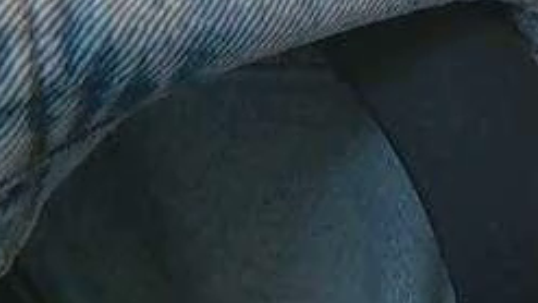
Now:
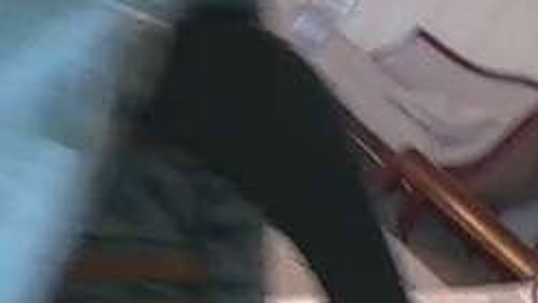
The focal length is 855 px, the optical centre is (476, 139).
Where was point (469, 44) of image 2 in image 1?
out of view
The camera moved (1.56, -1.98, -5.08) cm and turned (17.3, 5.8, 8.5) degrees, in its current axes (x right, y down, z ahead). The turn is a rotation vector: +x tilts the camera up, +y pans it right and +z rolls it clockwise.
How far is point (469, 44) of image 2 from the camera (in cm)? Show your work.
Same point in image 1: out of view, so can't triangulate
Depth by eye ≈ 383.4 cm
